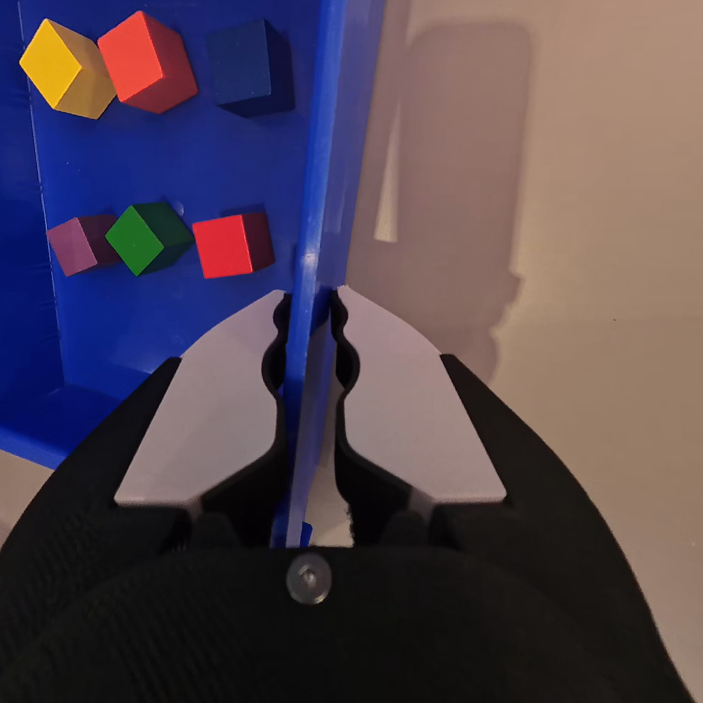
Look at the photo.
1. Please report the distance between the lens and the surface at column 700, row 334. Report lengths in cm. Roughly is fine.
16 cm.
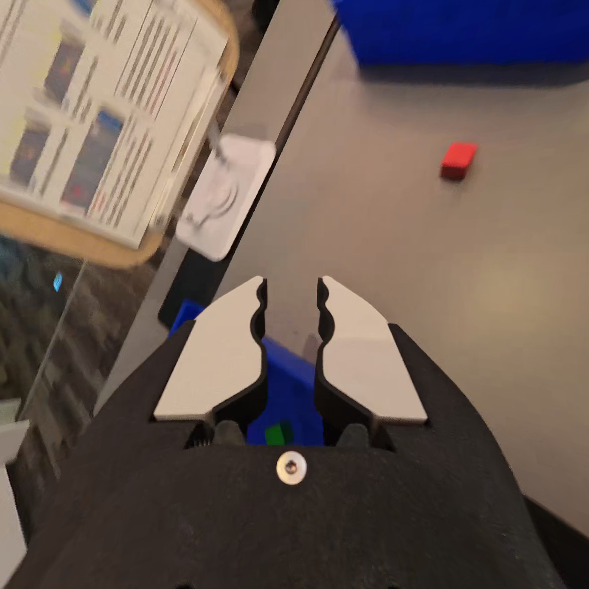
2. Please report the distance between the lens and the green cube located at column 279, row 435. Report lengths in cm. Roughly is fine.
30 cm.
